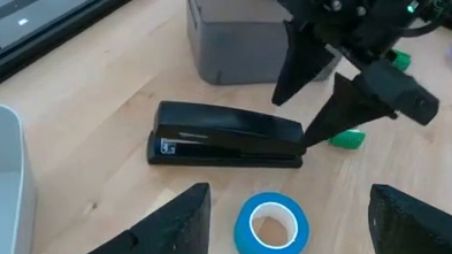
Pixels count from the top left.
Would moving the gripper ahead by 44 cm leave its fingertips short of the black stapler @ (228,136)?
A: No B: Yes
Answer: A
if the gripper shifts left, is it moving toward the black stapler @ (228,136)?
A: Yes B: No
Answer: A
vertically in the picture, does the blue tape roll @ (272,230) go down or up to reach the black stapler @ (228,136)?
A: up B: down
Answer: A
